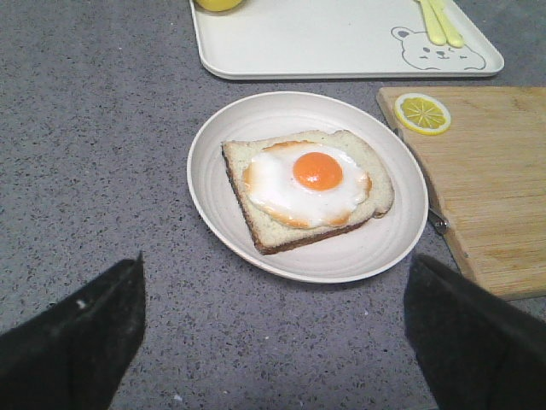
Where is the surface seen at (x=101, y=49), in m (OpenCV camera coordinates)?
(-0.180, -0.143, 0.441)

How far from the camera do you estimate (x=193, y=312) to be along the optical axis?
0.282m

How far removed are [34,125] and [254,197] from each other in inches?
8.04

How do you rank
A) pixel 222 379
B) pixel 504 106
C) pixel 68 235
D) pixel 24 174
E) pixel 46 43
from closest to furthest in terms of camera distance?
pixel 222 379
pixel 68 235
pixel 24 174
pixel 46 43
pixel 504 106

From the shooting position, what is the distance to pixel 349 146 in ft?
1.232

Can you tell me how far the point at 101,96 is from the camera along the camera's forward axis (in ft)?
1.300

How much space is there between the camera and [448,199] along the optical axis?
14.29 inches

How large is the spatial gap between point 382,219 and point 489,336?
28.1cm

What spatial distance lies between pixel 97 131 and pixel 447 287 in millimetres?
347

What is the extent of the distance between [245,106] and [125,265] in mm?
305

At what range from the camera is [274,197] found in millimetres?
322

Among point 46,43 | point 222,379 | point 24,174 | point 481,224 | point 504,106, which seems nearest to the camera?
point 222,379

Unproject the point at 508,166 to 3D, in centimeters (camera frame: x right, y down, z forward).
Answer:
(22.5, -1.8, 40.5)

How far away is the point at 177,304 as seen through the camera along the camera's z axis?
28.4 centimetres

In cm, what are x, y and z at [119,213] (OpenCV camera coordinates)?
(-11.8, 2.1, 32.1)

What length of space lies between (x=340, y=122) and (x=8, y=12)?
1.240 ft

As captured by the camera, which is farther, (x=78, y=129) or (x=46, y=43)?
(x=46, y=43)

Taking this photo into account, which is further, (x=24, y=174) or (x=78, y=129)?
(x=78, y=129)

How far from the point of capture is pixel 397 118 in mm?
418

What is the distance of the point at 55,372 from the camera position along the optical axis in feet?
0.227

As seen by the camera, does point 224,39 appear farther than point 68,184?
Yes

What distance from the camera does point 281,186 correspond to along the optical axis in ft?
1.077
